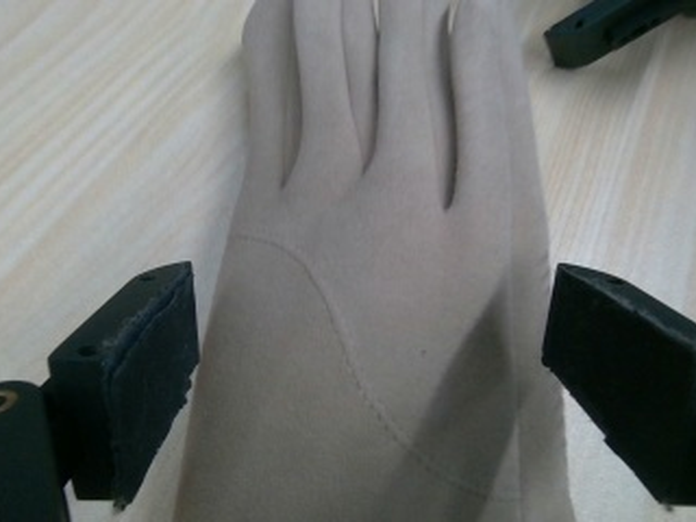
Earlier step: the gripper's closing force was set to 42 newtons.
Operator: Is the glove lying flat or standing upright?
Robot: The glove is lying flat on the surface.
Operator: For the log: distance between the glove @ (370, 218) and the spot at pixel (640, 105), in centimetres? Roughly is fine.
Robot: 14
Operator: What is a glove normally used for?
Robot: A glove is normally worn to cover and protect the hand.
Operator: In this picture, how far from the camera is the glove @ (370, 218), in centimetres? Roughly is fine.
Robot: 14
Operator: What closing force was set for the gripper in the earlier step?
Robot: The closing force was set to 42 newtons.
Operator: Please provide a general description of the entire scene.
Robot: A greyish-beige glove with a curved seam rests on a pale surface with a wood-grain pattern. Two black gripper jaws are visible on either side of it, and part of another black object appears in the upper right corner. A shadow falls across the lower part of the glove.
